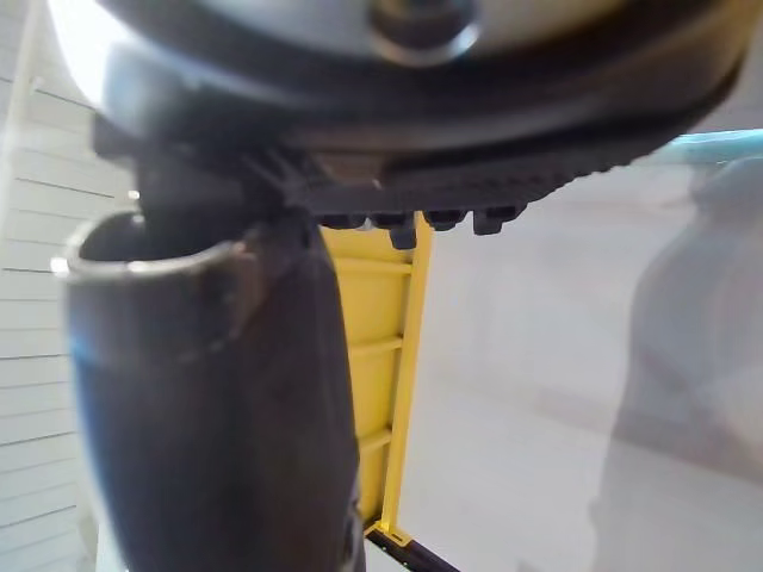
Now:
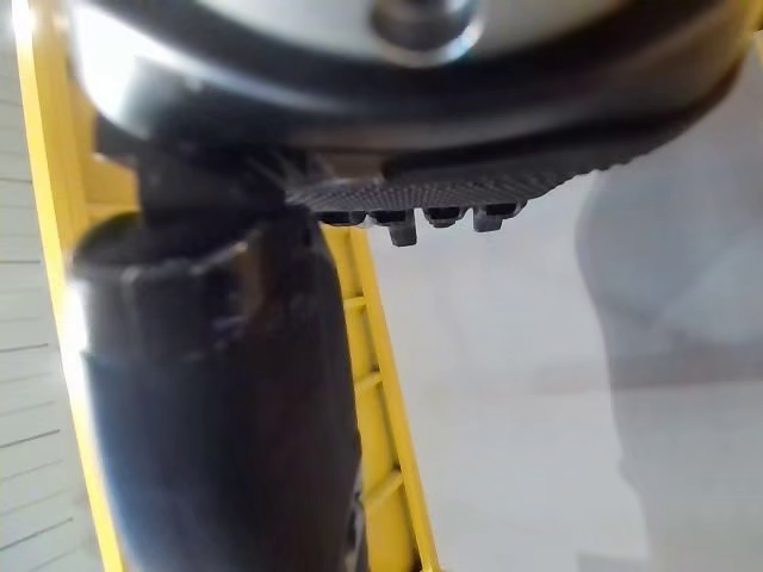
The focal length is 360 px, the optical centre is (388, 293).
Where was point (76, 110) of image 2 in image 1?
hidden
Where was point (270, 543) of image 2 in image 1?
on the gripper
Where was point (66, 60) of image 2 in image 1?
hidden
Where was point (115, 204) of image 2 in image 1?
hidden
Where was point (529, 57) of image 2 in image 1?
on the gripper
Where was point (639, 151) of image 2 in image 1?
on the gripper
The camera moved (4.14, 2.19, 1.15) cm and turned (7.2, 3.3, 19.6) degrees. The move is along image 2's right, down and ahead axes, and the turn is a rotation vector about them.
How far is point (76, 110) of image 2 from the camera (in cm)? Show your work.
Match in image 1: hidden, so can't triangulate
Depth ≈ 13.6 cm
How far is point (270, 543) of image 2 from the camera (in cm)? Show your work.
Match in image 1: it moves with the camera, so can't triangulate
Depth ≈ 5.4 cm
